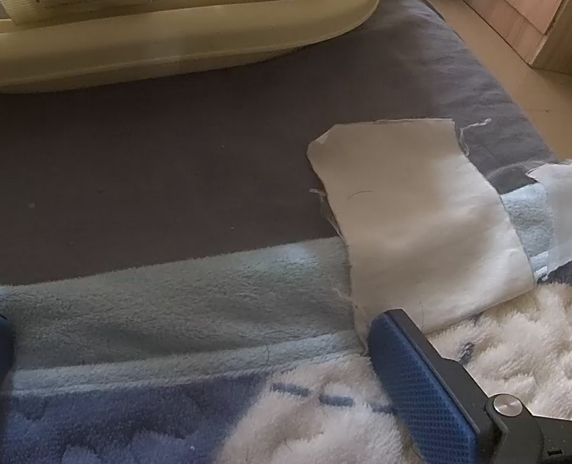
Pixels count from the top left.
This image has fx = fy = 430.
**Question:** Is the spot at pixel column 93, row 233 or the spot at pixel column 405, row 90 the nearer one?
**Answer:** spot at pixel column 93, row 233

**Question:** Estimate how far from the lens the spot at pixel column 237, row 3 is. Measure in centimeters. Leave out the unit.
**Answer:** 14.2

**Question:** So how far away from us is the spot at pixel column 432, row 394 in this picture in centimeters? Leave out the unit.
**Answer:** 9.0

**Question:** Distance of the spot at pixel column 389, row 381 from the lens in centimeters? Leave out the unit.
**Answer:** 10.9

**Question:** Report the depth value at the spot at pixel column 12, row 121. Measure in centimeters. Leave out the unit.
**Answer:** 13.9

